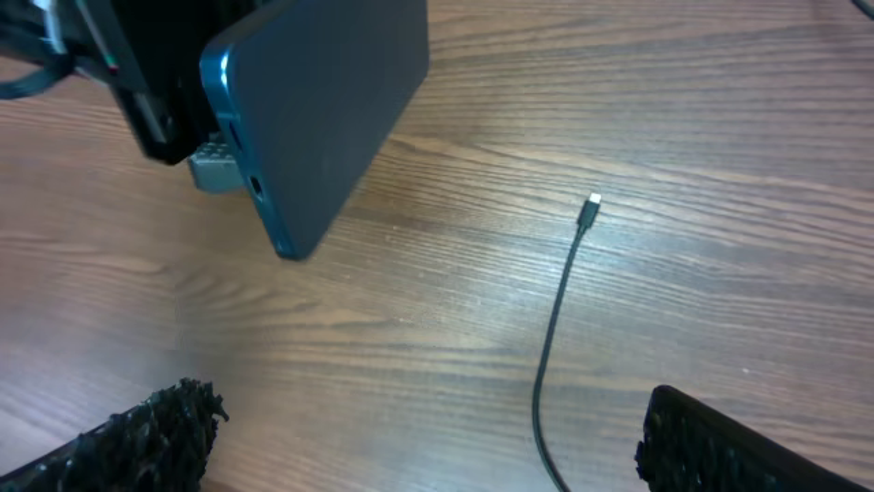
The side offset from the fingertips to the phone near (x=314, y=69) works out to 1.7 inches left.
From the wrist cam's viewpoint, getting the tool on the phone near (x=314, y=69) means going up.
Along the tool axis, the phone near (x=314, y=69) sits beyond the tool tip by 3.9 inches.
